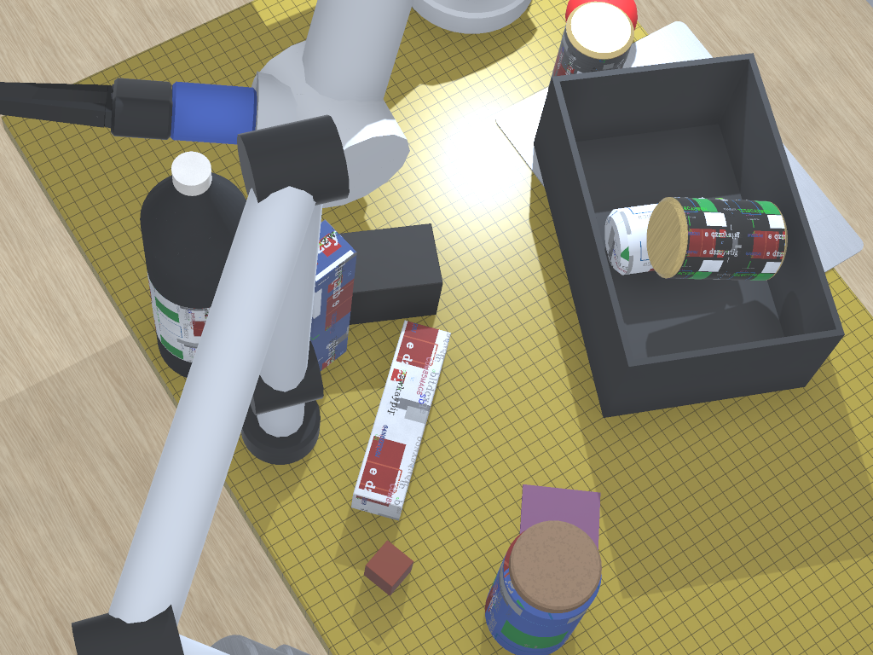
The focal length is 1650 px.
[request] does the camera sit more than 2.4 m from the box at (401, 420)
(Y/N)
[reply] N
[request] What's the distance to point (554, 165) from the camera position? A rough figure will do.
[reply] I'd estimate 1.6 m.
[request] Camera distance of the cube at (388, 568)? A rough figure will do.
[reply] Its depth is about 1.4 m.
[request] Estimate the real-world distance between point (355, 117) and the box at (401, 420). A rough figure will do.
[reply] I'd say 0.3 m.
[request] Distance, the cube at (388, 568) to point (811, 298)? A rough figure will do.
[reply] Roughly 0.5 m in a straight line.
